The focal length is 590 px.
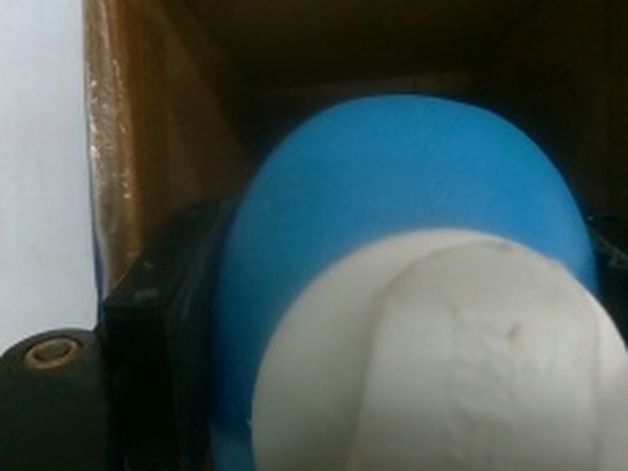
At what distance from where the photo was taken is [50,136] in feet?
0.87

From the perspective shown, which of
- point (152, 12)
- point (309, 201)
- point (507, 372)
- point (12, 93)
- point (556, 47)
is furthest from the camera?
point (12, 93)

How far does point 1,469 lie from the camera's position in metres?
0.06

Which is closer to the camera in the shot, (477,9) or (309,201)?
(309,201)

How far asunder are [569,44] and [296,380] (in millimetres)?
114

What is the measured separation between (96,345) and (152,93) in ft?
0.19

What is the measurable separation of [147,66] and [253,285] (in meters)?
0.06

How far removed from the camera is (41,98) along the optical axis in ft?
0.87

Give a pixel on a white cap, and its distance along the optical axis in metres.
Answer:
[450, 388], 0.056 metres

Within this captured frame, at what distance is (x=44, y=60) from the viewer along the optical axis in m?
0.27

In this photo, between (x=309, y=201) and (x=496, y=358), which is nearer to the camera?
(x=496, y=358)

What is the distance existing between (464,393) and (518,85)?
147 mm

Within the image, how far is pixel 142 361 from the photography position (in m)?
0.07

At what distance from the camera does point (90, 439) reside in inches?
2.27

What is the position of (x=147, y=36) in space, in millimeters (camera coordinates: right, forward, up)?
(-31, 110, 38)

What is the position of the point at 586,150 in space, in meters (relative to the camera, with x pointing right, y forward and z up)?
(0.060, 0.127, 0.019)

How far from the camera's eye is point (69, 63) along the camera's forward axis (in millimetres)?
265

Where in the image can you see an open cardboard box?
[166, 79]

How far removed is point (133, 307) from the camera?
2.70 inches
